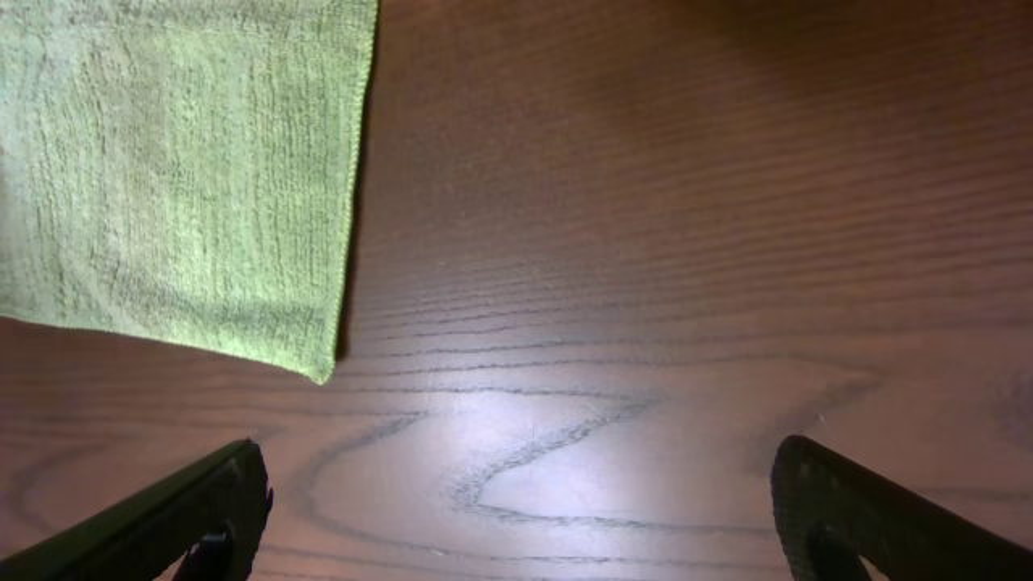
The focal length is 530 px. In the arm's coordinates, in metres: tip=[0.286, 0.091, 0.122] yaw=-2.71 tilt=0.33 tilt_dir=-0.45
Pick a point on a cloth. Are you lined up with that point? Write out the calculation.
Cloth: pixel (181, 102)
Spot straight below the gripper: (580, 315)
Offset right in the picture ≈ -0.188 m
Offset up in the picture ≈ 0.093 m
Picture right, in the arm's axes = (cos(yaw), sin(yaw)) = (cos(-2.71), sin(-2.71)) = (-0.908, -0.418)
Picture up, in the arm's axes = (-sin(yaw), cos(yaw)) = (0.418, -0.908)
Move = offset right × picture right + offset up × picture up = -0.188 × (-0.908, -0.418) + 0.093 × (0.418, -0.908) = (0.210, -0.006) m
Goal = tip + move = (0.286, 0.091) + (0.210, -0.006) = (0.496, 0.085) m
Length of the move = √(0.210² + (-0.006)²) = 0.210 m
Lined up (within 0.02 m)? 0.210 ≥ 0.02, so no
